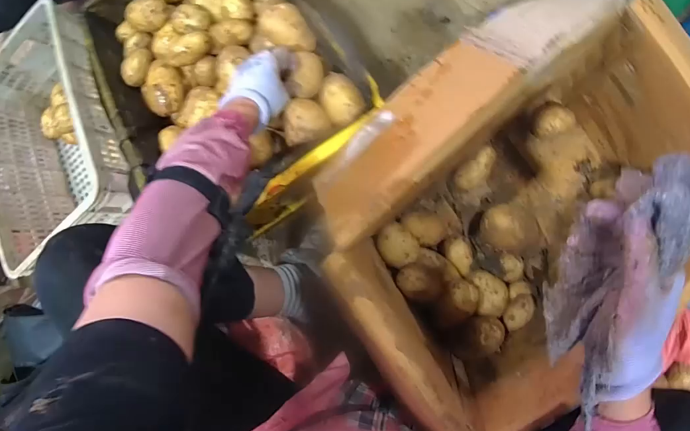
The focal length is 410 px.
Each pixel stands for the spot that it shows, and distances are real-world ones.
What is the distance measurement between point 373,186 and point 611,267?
0.239 meters

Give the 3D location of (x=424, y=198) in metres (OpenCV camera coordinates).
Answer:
(0.143, -0.029, 0.726)

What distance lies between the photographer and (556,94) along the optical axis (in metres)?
0.670

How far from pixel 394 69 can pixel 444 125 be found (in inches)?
16.05

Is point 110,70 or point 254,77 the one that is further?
point 110,70

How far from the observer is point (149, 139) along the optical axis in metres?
0.695

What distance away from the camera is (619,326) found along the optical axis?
21.7 cm

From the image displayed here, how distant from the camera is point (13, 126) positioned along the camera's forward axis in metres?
0.778

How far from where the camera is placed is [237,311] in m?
0.544

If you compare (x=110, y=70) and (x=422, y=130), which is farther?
(x=110, y=70)

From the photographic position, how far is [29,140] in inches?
32.68

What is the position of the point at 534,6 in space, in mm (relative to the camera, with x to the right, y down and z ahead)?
(232, -242, 402)

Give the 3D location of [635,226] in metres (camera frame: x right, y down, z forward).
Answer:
(0.191, 0.013, 0.217)

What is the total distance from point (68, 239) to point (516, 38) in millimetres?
531

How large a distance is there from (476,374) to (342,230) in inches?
13.28

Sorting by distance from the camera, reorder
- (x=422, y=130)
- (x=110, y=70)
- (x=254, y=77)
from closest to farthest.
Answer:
(x=422, y=130) → (x=254, y=77) → (x=110, y=70)

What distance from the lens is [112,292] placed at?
9.22 inches

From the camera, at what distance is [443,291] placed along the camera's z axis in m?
0.608

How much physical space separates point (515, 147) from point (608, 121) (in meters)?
0.187

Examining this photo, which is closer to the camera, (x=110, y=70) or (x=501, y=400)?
(x=501, y=400)

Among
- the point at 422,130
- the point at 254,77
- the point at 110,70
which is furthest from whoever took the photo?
the point at 110,70

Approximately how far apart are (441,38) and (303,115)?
1.157 ft

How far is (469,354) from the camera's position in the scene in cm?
60.3
